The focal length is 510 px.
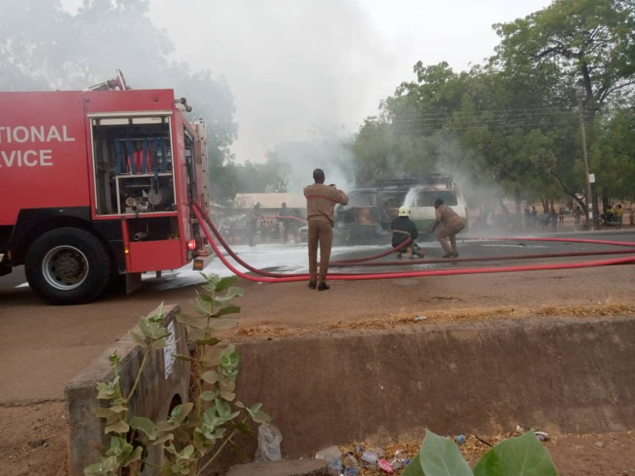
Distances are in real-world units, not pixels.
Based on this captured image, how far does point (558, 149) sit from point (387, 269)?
1892cm

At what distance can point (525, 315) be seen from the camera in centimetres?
390

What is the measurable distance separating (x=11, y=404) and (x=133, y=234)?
11.2 feet

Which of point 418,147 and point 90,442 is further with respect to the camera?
point 418,147

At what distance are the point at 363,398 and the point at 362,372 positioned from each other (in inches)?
6.9

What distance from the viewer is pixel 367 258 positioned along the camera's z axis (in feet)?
30.3

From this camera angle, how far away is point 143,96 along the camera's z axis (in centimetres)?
609

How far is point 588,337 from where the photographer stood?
12.0 feet

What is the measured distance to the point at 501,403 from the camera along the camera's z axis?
3459 millimetres

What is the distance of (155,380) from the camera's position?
273 cm

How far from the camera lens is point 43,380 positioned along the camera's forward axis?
3.34 metres

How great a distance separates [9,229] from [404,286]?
4.81 metres

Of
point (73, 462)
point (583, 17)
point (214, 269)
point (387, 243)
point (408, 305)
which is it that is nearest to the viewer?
point (73, 462)

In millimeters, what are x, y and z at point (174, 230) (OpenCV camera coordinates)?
(-1763, -88, 6270)

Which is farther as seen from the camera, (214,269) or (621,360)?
(214,269)

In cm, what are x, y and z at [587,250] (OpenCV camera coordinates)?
(526, 24, 991)

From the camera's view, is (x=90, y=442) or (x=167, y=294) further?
(x=167, y=294)

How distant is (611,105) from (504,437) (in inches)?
982

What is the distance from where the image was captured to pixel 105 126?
6070 millimetres

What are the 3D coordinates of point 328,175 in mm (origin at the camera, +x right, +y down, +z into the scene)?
(556, -3050, 24641)

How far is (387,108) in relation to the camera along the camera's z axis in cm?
2525

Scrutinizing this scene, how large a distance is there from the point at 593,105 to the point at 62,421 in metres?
26.0

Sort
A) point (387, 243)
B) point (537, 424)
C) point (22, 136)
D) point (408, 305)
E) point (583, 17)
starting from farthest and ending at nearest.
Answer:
point (583, 17) > point (387, 243) > point (22, 136) > point (408, 305) > point (537, 424)
